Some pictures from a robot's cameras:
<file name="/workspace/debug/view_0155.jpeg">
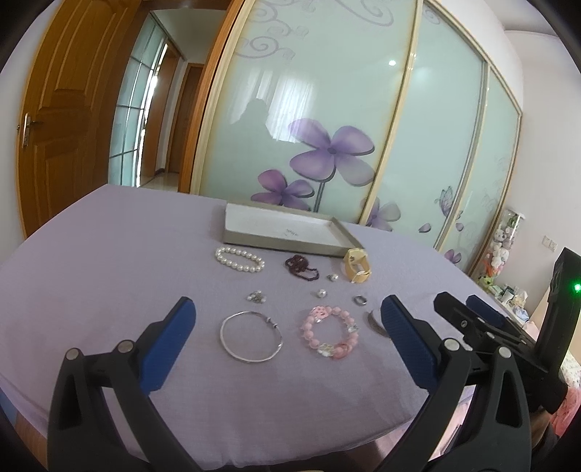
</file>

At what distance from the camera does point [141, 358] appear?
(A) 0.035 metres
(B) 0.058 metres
(B) 0.058 metres
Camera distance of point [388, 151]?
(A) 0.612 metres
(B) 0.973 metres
(B) 0.973 metres
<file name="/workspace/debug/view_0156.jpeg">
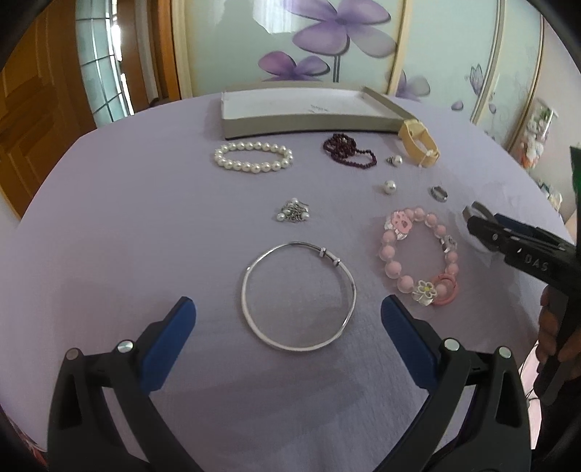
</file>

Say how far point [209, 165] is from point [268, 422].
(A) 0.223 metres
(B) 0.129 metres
(A) 0.223 metres
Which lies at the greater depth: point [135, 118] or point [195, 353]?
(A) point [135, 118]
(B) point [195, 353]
(A) point [135, 118]
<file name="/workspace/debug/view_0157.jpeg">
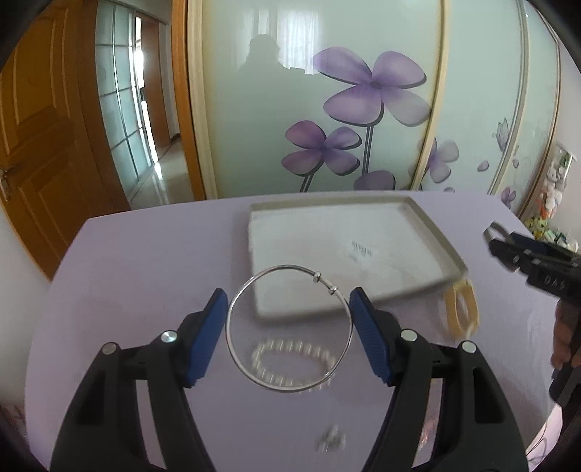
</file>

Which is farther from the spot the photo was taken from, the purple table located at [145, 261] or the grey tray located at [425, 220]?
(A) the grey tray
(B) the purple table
(A) the grey tray
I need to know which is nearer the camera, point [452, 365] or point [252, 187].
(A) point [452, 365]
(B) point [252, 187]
(A) point [452, 365]
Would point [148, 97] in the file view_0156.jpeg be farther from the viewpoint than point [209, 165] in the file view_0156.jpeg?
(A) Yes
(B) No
(A) Yes
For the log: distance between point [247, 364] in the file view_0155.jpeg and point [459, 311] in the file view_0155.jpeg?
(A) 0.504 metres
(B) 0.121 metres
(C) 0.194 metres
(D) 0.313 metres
(C) 0.194 metres
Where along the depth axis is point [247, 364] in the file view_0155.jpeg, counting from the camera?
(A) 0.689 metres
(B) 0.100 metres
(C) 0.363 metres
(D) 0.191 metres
(D) 0.191 metres
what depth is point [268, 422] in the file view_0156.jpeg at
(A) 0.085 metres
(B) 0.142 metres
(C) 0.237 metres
(A) 0.085 metres
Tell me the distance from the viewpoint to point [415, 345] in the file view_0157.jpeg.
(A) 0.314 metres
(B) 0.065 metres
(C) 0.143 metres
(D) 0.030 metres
(B) 0.065 metres
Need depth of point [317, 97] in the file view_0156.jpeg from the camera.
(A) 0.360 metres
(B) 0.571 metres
(A) 0.360 metres
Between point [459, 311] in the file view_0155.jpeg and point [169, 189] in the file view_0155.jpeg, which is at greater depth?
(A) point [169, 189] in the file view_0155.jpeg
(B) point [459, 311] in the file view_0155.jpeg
(A) point [169, 189] in the file view_0155.jpeg
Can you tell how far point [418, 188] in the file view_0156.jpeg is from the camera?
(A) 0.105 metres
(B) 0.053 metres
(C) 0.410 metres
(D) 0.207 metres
(D) 0.207 metres
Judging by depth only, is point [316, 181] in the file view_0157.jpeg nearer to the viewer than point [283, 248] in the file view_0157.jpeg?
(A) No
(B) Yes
(A) No
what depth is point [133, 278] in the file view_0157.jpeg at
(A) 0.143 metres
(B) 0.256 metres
(B) 0.256 metres
